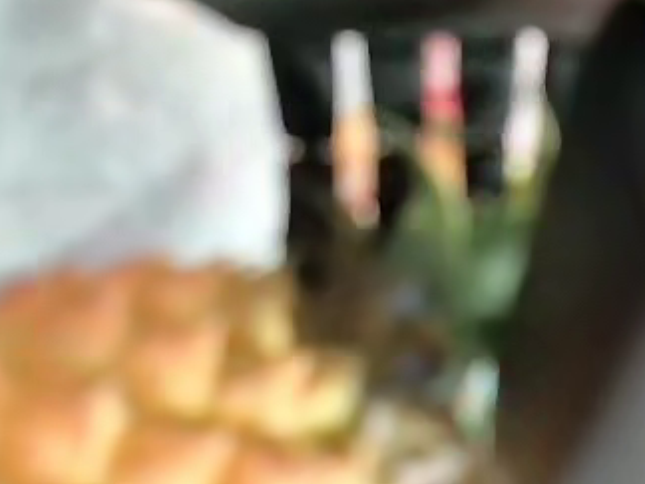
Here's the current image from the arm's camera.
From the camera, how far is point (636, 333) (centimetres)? 6.3 centimetres.
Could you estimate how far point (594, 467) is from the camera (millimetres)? 85 millimetres.
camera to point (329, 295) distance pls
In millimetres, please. 135 millimetres.
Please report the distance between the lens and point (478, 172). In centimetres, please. 14.7 centimetres.
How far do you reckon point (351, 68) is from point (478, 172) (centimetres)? 4.2 centimetres.
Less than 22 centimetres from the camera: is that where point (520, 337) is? Yes.
